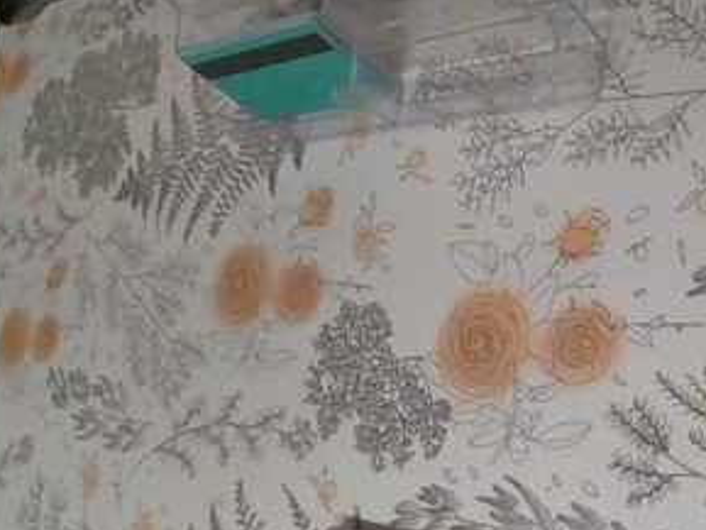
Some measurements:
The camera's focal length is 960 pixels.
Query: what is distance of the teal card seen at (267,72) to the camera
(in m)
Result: Looks like 0.424 metres.
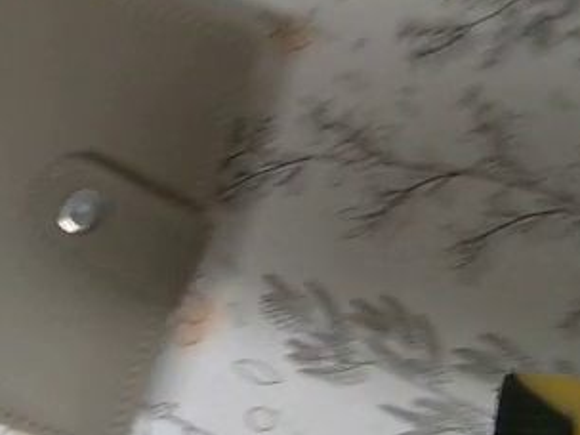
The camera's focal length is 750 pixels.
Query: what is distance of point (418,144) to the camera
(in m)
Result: Looks like 0.189 metres.
